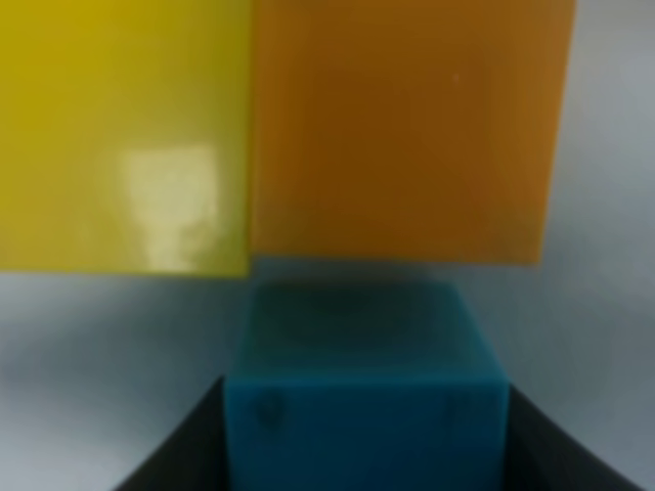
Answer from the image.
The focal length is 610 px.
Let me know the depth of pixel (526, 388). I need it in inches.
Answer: 5.1
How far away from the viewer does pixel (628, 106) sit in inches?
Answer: 4.6
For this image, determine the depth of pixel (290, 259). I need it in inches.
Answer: 4.9
